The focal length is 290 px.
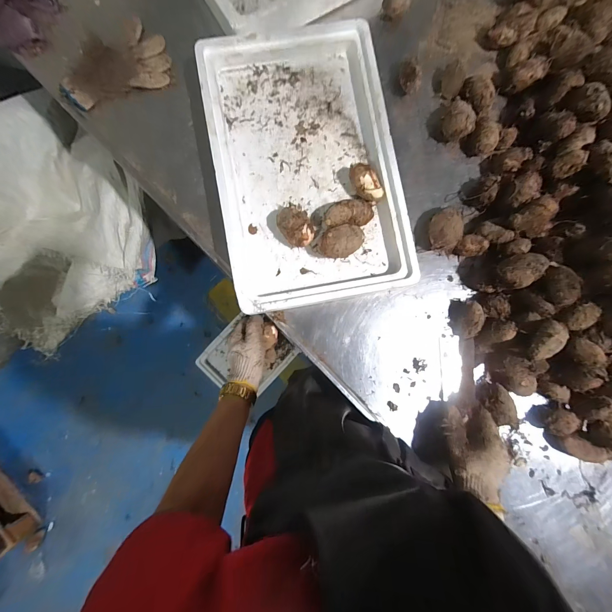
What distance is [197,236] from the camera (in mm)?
514

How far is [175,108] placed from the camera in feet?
1.708

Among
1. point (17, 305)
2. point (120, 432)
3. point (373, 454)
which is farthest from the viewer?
point (120, 432)

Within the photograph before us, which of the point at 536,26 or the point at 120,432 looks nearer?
the point at 536,26

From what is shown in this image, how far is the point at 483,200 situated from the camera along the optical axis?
49.3cm

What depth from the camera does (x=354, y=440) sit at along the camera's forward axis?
1.242ft

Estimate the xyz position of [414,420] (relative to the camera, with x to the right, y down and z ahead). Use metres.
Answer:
(0.186, 0.195, 0.494)

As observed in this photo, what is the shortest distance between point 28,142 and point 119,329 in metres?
0.730

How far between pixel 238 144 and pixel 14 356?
144.2cm

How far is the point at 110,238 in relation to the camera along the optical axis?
0.686 m

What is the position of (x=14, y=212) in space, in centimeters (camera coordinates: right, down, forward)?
(-69.3, -22.1, 68.7)

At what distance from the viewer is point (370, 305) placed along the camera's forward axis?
510 mm

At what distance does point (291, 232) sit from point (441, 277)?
0.278m

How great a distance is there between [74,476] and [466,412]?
5.041 ft

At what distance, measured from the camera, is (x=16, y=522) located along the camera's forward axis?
3.586 feet

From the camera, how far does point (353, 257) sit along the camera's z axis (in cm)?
49.7

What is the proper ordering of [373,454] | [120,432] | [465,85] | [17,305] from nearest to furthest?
1. [373,454]
2. [465,85]
3. [17,305]
4. [120,432]

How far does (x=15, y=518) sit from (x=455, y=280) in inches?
68.29

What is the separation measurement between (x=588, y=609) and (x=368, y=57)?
0.992m

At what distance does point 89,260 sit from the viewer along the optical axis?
0.701 meters

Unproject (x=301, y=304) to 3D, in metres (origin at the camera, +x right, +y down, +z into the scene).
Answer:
(-0.007, -0.003, 0.462)

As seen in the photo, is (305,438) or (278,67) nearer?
(305,438)

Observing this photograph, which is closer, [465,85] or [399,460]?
[399,460]
